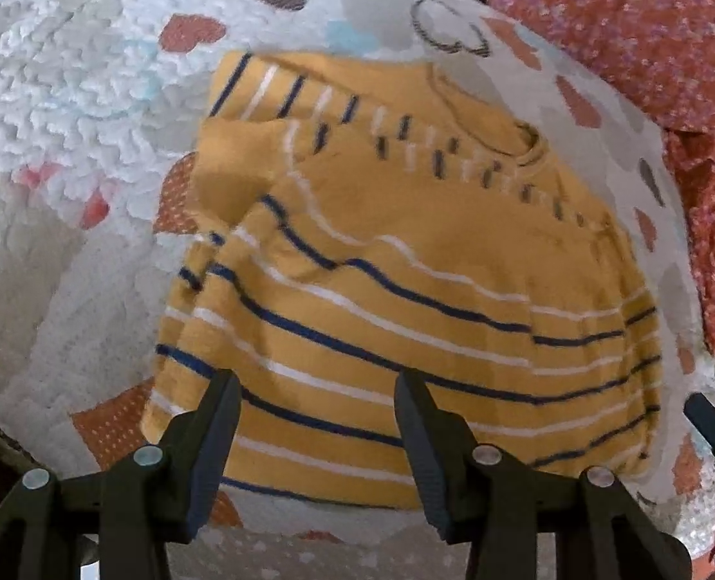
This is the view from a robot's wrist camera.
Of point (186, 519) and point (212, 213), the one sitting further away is point (212, 213).
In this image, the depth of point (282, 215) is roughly 20.9 cm.
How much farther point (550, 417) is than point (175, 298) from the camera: 3.6 cm.
